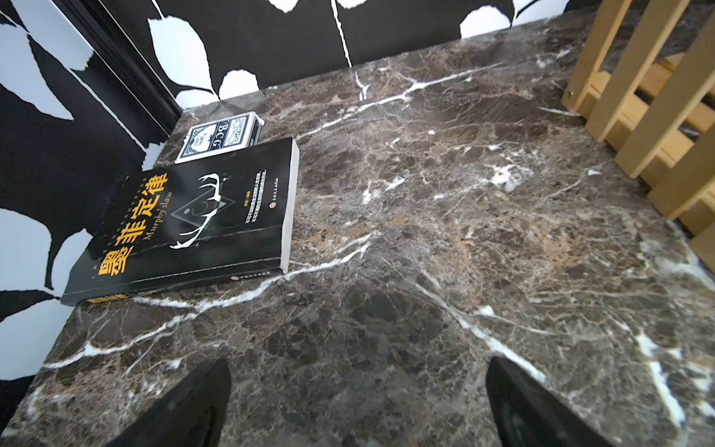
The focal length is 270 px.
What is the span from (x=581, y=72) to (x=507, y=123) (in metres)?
0.064

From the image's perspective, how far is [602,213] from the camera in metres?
0.192

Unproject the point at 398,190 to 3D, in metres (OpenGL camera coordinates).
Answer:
(0.037, 0.028, -0.242)

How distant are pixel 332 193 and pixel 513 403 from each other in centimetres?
20.4

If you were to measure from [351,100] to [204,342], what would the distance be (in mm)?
288

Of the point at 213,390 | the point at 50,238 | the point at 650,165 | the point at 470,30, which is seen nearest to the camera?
the point at 213,390

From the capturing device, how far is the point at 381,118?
1.007 ft

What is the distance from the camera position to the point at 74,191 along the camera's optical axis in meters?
0.294

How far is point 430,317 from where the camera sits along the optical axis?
178mm

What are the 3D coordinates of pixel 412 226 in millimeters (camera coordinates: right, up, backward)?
(44, -2, -219)

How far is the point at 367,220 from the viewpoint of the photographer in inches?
9.12

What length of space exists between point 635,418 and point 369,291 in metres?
0.148

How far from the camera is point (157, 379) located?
0.193 meters

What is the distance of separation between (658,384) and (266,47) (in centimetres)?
47.5

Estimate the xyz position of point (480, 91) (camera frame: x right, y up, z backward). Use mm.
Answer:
(137, 137, -296)

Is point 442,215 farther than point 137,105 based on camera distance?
No

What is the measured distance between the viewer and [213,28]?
35.0 cm

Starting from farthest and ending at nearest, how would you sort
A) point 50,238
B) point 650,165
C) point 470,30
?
point 470,30
point 50,238
point 650,165

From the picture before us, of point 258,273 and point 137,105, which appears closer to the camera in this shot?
point 258,273

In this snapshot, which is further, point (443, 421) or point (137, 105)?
point (137, 105)

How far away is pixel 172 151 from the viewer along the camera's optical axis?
36.3 centimetres

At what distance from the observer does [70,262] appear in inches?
11.08

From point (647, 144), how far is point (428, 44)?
29.2 centimetres
